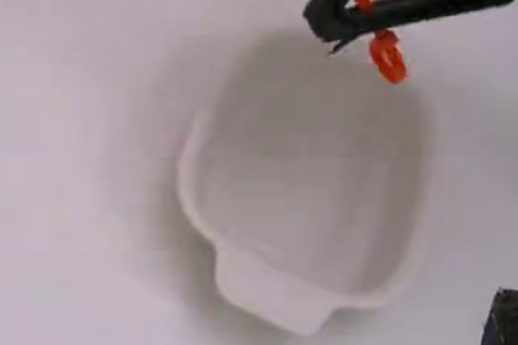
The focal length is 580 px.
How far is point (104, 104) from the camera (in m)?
0.385
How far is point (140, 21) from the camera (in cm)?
44.5
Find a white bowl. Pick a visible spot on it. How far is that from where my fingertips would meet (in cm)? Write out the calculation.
Where the fingertips would meet: at (206, 323), depth ~ 9.5 cm
White bowl: at (303, 168), depth ~ 38.2 cm
Ahead = object depth - fingertip depth = 38.2 - 9.5 = 28.7 cm
Right of the fingertips ~ 6.6 cm
Down from the fingertips ~ 0.0 cm
Total distance = sqrt(ahead**2 + right**2 + down**2) = sqrt(28.7**2 + 6.6**2 + 0.0**2) = 29.4 cm
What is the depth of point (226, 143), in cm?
38.1
